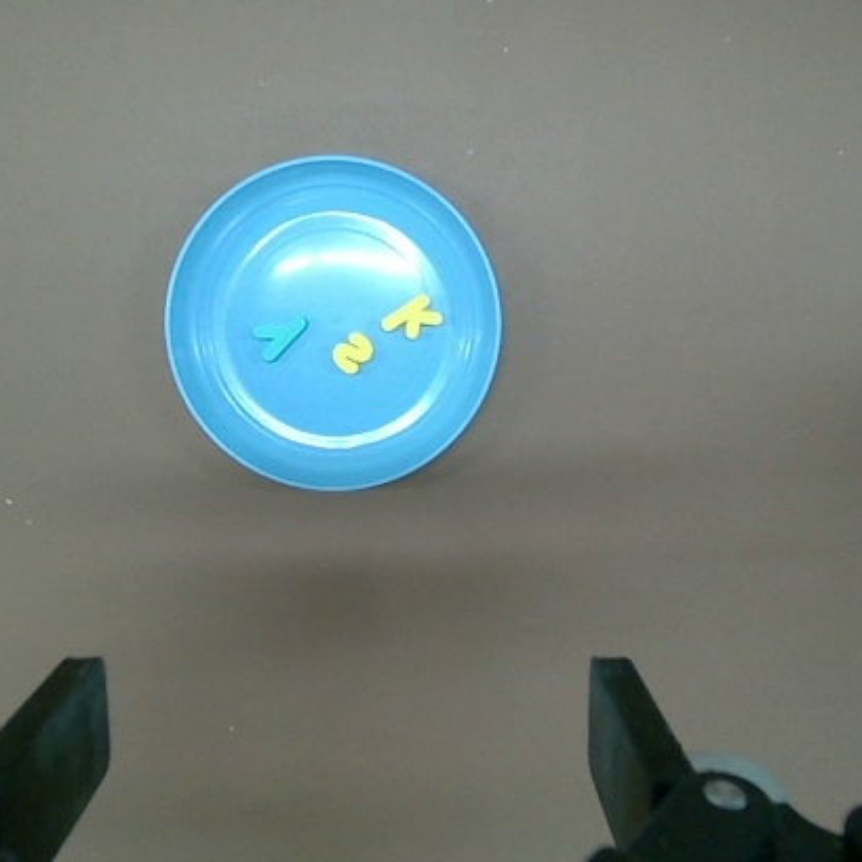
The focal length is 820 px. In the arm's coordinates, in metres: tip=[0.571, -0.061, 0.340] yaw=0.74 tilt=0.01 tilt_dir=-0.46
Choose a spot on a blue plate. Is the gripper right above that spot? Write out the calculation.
Blue plate: pixel (334, 298)
Spot straight below the gripper: (384, 412)
Offset right in the picture ≈ -0.029 m
Offset up in the picture ≈ 0.069 m
Picture right, in the arm's axes = (cos(yaw), sin(yaw)) = (cos(0.74), sin(0.74)) = (0.738, 0.674)
Picture up, in the arm's axes = (-sin(yaw), cos(yaw)) = (-0.674, 0.738)
Move = offset right × picture right + offset up × picture up = -0.029 × (0.738, 0.674) + 0.069 × (-0.674, 0.738) = (-0.068, 0.031) m
Goal = tip + move = (0.571, -0.061) + (-0.068, 0.031) = (0.503, -0.030) m
Distance to move = √((-0.068)² + 0.031²) = 0.075 m
Lined up (within 0.02 m)? 0.075 ≥ 0.02, so no
